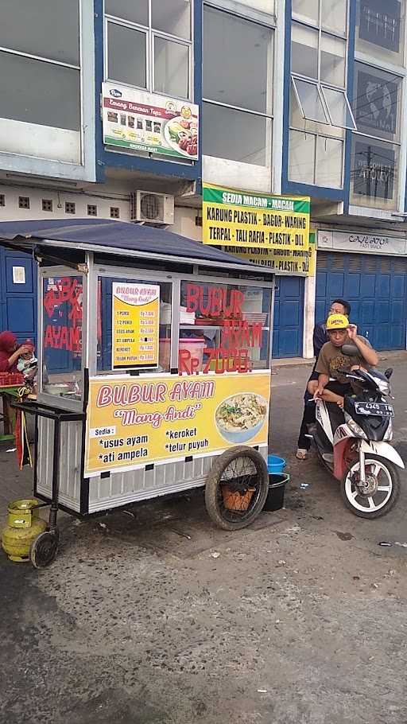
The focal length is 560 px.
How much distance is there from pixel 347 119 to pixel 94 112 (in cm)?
648

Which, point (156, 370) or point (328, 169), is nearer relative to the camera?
point (156, 370)

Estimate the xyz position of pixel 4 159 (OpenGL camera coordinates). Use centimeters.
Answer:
(-299, 304, -838)

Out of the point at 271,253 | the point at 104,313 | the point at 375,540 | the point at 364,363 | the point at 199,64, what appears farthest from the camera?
the point at 271,253

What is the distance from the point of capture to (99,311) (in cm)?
347

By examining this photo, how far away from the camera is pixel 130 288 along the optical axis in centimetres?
359

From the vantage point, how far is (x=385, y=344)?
16.2m

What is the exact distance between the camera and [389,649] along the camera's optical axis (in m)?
2.79

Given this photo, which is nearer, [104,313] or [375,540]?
[104,313]

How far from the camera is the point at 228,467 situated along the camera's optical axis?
4168 millimetres

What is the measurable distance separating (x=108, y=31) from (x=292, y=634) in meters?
9.70

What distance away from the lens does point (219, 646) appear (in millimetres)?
2781

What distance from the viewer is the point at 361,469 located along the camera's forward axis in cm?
444

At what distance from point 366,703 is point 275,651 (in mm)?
496

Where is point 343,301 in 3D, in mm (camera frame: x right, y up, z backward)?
(1394, 600, -5578)

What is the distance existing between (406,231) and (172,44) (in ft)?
28.8

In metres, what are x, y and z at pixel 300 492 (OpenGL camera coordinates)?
(0.89, -1.21, -5.17)

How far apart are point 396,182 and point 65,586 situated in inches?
547

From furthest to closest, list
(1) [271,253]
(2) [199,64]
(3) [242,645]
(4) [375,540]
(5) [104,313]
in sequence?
(1) [271,253]
(2) [199,64]
(4) [375,540]
(5) [104,313]
(3) [242,645]

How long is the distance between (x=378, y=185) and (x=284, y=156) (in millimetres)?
3437

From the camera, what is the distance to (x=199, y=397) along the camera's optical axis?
403 centimetres

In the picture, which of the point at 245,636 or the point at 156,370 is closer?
the point at 245,636

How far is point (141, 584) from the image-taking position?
337cm
